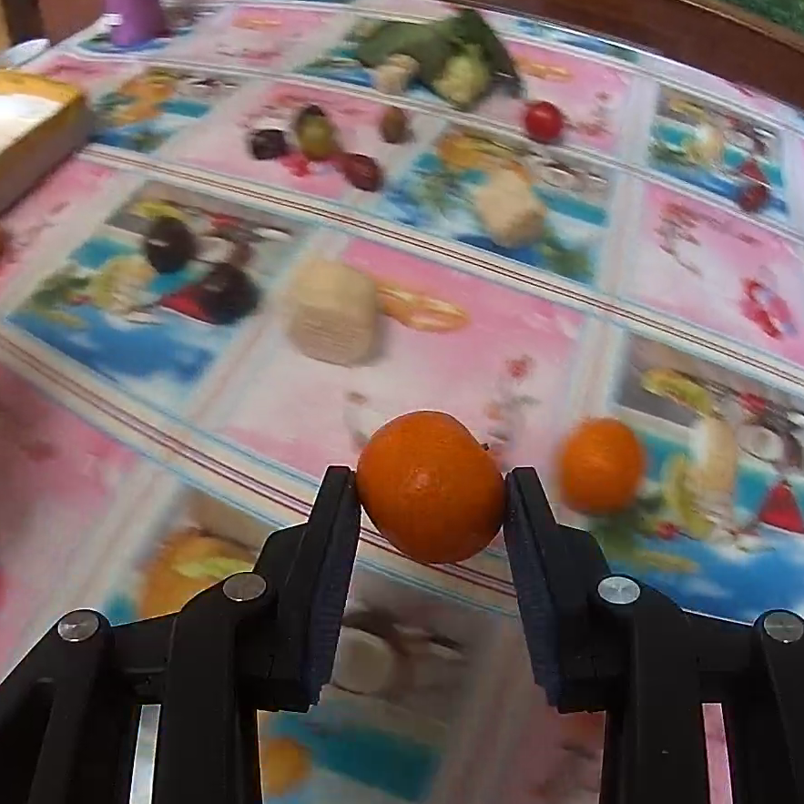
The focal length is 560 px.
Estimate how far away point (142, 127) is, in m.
0.352
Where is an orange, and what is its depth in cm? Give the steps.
Position in the image: (431, 487)
Edge pixels: (381, 531), (481, 446)
Span in pixels = √((481 − 381)² + (531 − 446)²) = 131 px
Physical span ≈ 2.7 cm
Distance from the camera = focal length × physical span ÷ span in pixels = 560 × 2.7 ÷ 131 = 11.5 cm
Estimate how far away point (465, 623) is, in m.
0.170
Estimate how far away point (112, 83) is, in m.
0.404
